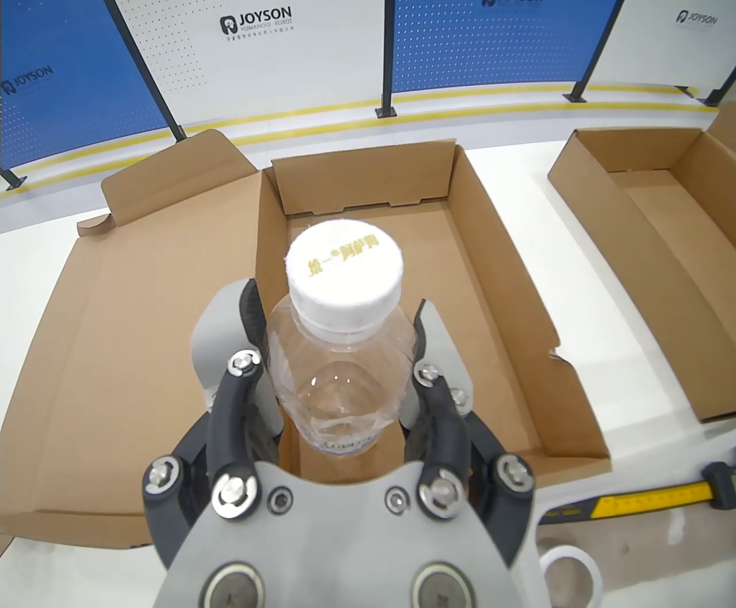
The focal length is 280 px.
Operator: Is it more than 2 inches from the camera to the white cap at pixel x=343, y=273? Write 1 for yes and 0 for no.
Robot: 1
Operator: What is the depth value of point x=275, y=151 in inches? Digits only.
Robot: 71.6
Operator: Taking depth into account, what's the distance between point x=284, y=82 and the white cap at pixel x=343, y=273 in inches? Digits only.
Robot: 88.1
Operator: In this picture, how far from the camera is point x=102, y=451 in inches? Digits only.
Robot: 7.6
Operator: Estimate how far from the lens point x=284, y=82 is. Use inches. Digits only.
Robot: 68.1
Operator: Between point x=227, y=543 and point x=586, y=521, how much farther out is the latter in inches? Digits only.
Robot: 5.1
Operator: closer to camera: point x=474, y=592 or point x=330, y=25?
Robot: point x=474, y=592
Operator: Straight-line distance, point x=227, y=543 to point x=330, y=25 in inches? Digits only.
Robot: 87.2
